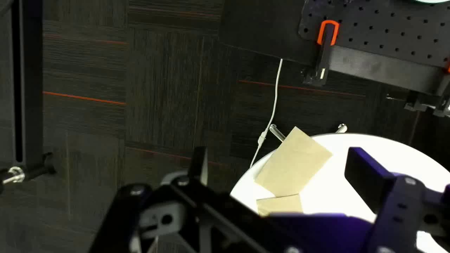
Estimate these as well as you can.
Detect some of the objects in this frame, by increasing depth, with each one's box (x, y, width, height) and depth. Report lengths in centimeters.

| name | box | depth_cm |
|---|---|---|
| brown paper sheet | [255, 127, 77, 70] | 59.2 |
| brown paper sheet | [257, 194, 45, 22] | 61.7 |

